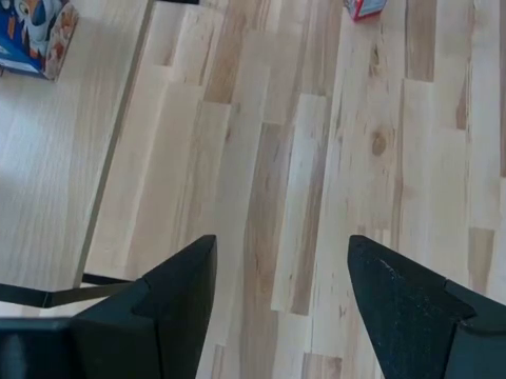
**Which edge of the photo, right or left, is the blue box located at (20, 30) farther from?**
Right

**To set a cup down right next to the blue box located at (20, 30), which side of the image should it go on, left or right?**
Left

